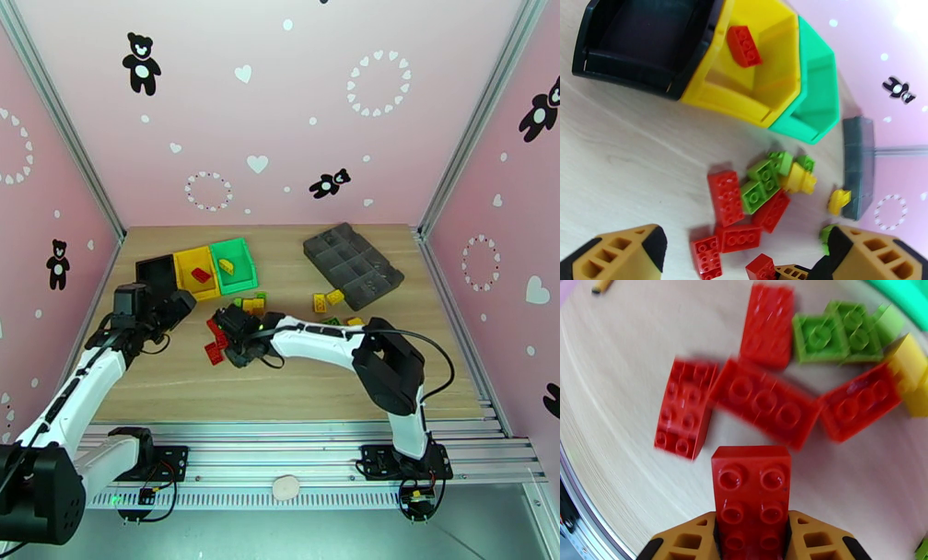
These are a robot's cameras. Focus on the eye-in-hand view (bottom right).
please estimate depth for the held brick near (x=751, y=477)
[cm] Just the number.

7.3

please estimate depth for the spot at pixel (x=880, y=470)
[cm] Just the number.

13.1

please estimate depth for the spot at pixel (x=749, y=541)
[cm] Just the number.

7.4

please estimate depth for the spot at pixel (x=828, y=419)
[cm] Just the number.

11.1

